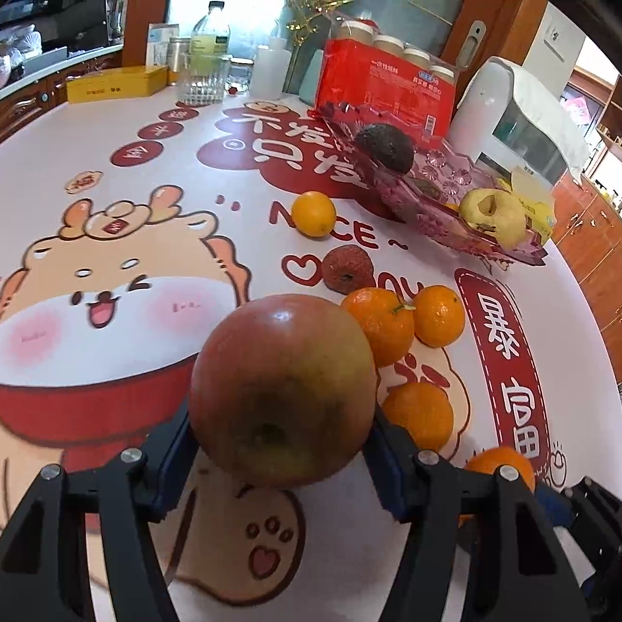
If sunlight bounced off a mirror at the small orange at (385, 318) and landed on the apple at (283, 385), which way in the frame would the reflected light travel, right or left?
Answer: left
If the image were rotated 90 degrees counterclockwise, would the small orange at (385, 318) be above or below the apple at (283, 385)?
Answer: above
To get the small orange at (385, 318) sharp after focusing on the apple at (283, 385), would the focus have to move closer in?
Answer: no
